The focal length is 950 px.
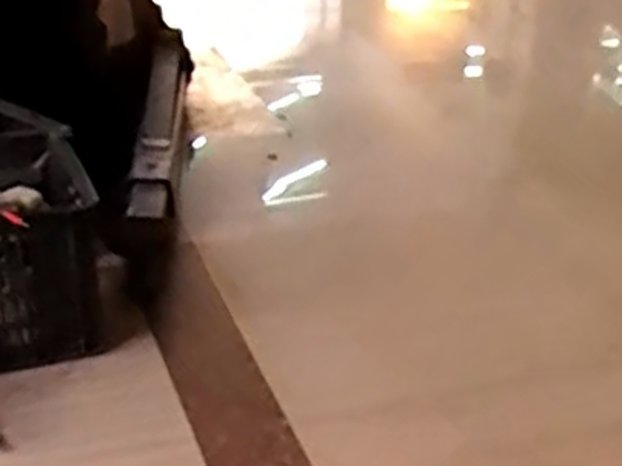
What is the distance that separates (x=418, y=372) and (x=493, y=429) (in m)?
0.234

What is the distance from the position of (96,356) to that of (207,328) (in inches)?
9.07

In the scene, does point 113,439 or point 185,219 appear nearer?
point 113,439

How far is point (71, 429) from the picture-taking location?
1.468m

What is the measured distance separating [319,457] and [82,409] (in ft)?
1.252

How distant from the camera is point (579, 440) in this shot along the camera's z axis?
1.550m

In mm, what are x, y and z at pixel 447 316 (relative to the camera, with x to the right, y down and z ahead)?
(298, 182, 2062)

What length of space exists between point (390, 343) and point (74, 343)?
23.79 inches

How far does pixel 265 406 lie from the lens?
62.88 inches

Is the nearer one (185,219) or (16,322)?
(16,322)

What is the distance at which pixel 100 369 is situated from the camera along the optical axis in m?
1.622

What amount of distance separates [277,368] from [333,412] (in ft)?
0.579

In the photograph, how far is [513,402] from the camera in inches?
64.76

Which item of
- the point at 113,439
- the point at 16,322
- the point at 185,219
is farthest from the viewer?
the point at 185,219

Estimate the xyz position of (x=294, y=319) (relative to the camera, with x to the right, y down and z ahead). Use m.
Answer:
(-0.032, 0.177, 1.937)

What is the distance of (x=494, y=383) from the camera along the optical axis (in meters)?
1.716

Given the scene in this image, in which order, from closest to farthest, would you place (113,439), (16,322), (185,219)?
1. (113,439)
2. (16,322)
3. (185,219)

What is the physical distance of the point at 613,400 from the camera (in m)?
1.648

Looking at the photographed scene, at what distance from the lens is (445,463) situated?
1452 millimetres

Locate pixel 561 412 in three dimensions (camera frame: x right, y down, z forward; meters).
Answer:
(0.436, 0.314, 1.615)

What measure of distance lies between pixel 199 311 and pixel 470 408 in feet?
1.868

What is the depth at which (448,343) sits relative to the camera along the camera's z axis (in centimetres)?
188.7
